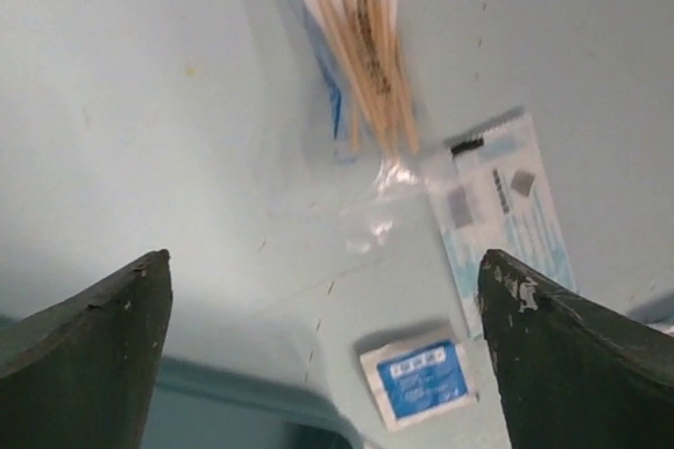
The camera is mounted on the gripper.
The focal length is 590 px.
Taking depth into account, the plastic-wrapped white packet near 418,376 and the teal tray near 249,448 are 3.4 in apart.
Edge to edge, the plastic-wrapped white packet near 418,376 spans 1.8 in.
